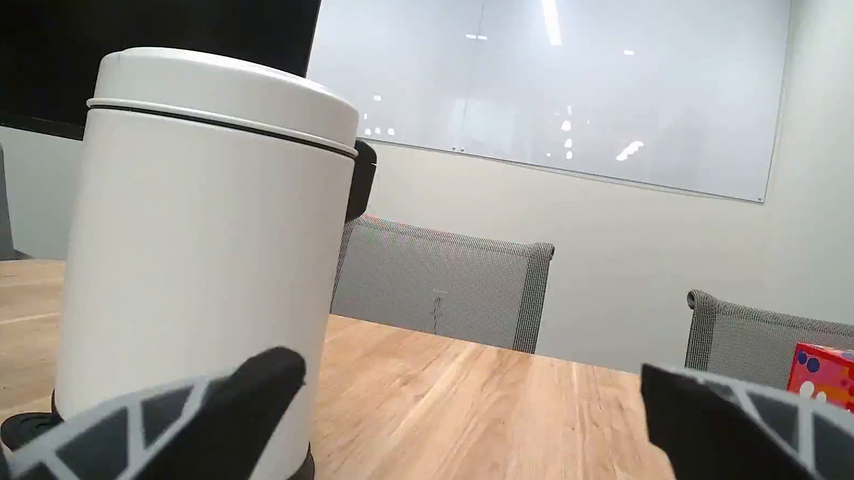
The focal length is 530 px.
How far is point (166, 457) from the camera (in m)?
0.07
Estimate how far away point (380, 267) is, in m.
1.05
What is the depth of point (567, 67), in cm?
255.1
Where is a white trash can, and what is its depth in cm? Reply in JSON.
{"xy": [217, 162], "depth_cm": 26.4}
